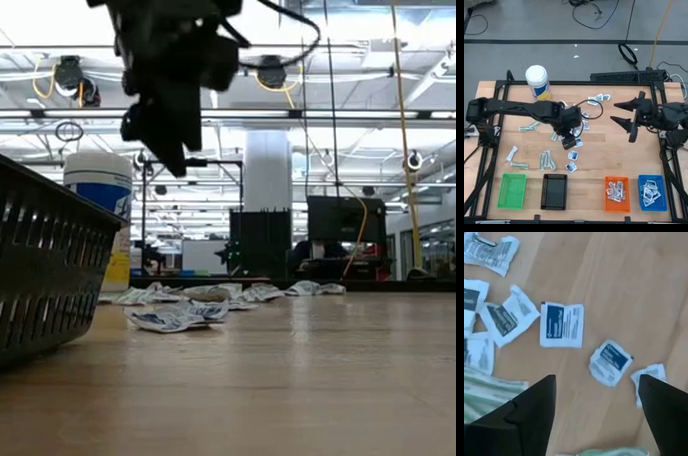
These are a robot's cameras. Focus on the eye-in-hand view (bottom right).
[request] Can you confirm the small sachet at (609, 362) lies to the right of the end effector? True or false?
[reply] true
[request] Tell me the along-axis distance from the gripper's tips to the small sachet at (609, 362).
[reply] 4.7 inches
